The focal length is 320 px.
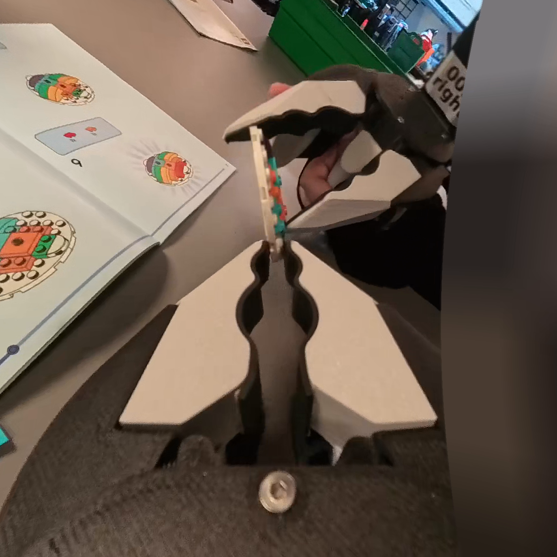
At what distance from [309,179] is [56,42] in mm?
211

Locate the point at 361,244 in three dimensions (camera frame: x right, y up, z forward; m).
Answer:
(0.079, 0.033, 0.299)

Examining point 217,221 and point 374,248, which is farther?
point 374,248

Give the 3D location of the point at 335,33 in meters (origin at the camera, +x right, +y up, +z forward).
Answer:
(0.099, 0.421, 0.539)

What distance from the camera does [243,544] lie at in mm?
45

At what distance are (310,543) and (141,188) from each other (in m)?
0.20

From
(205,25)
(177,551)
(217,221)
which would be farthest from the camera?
(205,25)

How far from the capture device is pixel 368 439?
62 mm

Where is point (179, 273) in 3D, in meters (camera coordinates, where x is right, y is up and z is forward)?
(-0.056, 0.003, 0.182)

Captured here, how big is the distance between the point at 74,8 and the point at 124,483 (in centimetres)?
37.8

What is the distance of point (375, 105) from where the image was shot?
0.20 meters

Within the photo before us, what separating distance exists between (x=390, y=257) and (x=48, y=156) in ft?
0.90

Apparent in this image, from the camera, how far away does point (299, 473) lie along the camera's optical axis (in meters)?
0.05

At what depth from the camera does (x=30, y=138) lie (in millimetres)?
172

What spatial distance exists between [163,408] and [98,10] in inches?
15.23

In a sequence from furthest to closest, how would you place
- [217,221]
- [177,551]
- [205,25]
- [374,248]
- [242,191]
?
[205,25] → [374,248] → [242,191] → [217,221] → [177,551]

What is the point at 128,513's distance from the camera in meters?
0.05

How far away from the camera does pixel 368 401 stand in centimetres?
6.8

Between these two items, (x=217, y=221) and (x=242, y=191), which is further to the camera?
(x=242, y=191)

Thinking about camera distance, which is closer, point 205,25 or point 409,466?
point 409,466

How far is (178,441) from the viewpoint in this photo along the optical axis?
63 millimetres

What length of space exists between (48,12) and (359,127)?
26.1 centimetres

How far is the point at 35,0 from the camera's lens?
247 millimetres
